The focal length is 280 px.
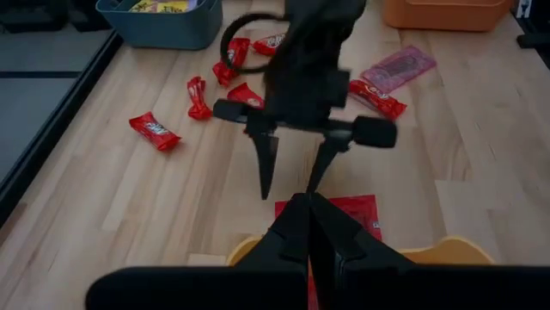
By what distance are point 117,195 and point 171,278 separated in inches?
14.77

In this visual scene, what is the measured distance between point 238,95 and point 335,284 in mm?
379

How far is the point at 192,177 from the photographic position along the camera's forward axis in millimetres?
358

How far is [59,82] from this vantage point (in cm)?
185.3

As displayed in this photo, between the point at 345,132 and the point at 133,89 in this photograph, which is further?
the point at 133,89

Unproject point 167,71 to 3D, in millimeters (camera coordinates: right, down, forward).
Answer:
(-192, -151, 485)

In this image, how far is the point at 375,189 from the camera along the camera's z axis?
0.326m

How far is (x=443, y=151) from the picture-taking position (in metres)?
0.344

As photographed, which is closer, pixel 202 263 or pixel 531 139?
pixel 202 263

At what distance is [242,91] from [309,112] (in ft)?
0.661

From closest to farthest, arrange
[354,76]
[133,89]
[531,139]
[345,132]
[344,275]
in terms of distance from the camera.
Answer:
1. [344,275]
2. [345,132]
3. [531,139]
4. [354,76]
5. [133,89]

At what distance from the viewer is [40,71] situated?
195.1cm

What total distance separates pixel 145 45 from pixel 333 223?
0.563 metres

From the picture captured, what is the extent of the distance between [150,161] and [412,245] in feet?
1.108

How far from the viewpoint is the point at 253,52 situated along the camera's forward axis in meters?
0.492

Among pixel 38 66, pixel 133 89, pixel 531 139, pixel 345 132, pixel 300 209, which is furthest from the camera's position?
pixel 38 66

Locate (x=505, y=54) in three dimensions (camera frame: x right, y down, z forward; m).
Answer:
(0.356, -0.159, 0.428)

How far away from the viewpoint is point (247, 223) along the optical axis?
31.7 cm

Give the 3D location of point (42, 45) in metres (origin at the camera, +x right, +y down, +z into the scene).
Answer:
(-1.820, -0.869, 2.138)

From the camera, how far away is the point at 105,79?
0.490m

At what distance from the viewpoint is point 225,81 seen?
1.441 feet

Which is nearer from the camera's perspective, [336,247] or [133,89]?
[336,247]

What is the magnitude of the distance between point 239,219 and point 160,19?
360 millimetres
